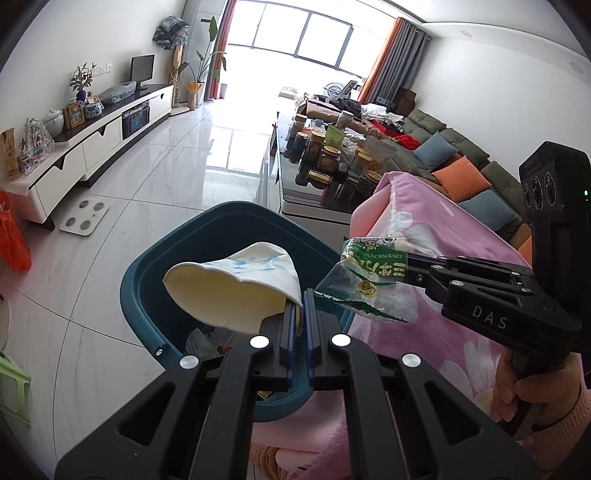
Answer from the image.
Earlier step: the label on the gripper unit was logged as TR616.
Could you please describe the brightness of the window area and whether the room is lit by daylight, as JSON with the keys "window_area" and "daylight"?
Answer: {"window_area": "overexposed", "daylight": true}
distance camera the spot at pixel <166, 312>
Answer: 0.20m.
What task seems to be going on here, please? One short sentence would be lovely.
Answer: Someone seems to be putting rubbish into a bin using a hand-held gripper.
Less than 3m from the camera: is that where the spot at pixel <207, 163> is?
Answer: Yes.
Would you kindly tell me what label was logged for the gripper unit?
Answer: TR616
Calculate the distance from the glossy floor tiles located at <221, 147> to the dark teal plastic bin located at <206, 229>.
Answer: 1.84m.
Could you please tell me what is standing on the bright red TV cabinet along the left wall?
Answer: The cabinet is white with a dark top; a small screen and a plant are among the things on it.
